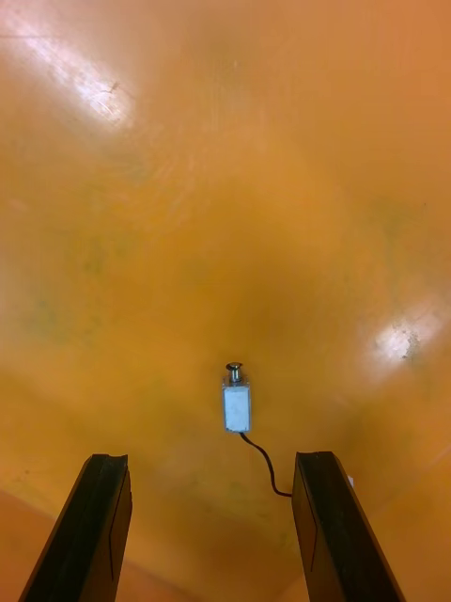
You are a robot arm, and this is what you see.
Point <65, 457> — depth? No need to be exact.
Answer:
16cm
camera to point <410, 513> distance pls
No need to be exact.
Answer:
18cm
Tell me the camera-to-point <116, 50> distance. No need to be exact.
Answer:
12cm
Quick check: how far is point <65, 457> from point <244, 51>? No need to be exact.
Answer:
18cm
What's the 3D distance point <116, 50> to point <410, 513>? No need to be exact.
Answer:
23cm
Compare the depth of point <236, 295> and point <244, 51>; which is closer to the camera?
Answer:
point <244, 51>
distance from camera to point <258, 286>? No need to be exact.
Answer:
15cm
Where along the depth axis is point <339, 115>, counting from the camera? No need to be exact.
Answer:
13cm
